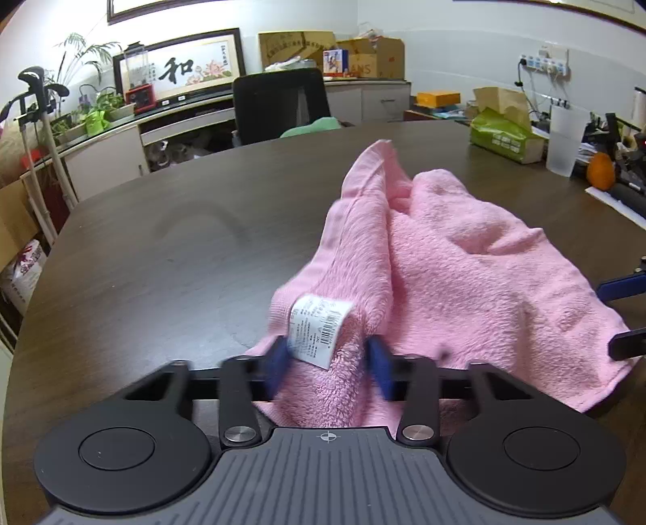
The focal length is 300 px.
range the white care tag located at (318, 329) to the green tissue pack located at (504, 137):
0.564 m
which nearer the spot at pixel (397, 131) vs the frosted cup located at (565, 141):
The frosted cup located at (565, 141)
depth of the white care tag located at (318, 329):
0.147 m
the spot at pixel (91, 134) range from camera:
1.011 m
